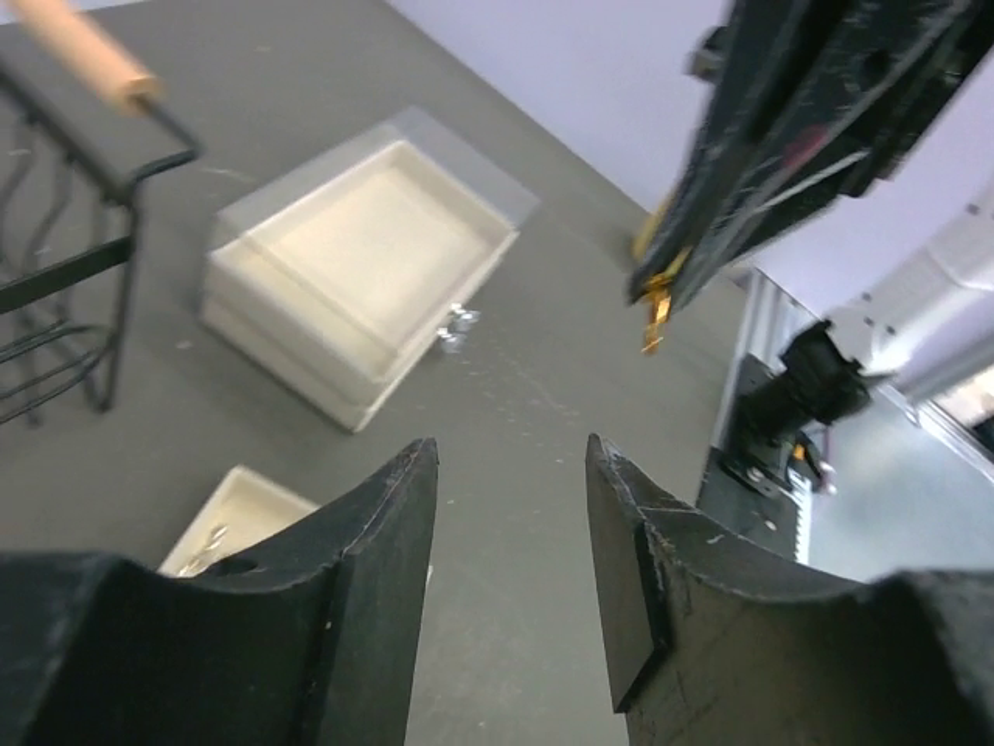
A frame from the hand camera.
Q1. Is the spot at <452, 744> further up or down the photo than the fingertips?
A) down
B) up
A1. A) down

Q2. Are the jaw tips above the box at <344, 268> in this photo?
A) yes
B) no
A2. B) no

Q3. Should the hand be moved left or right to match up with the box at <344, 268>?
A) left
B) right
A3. A) left

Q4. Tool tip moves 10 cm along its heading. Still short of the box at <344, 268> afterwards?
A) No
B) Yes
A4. B) Yes

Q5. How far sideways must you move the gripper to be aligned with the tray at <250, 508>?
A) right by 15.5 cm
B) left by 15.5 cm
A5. B) left by 15.5 cm

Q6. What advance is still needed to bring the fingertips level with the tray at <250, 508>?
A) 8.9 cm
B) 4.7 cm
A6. A) 8.9 cm

